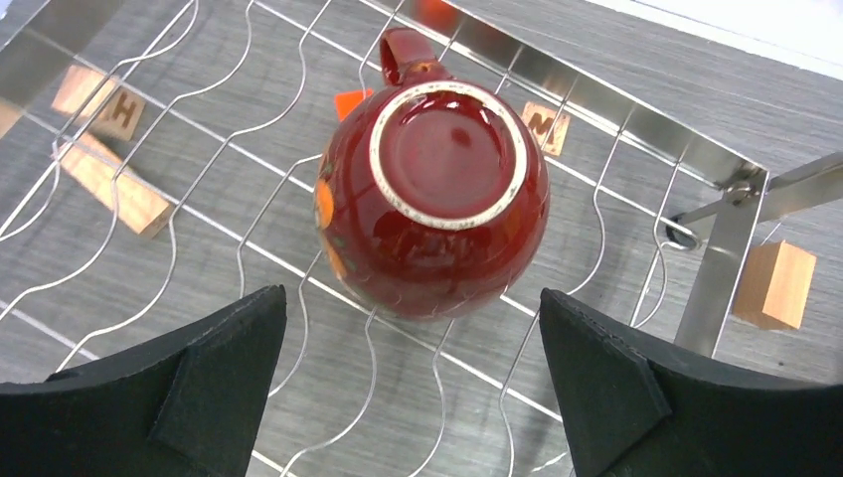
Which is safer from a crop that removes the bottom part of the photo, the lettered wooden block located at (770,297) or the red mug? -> the red mug
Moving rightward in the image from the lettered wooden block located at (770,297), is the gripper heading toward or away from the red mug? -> away from
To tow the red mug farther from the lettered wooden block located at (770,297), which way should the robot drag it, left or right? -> left
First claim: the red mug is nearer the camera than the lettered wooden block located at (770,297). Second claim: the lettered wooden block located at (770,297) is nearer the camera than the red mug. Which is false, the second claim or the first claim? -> the second claim
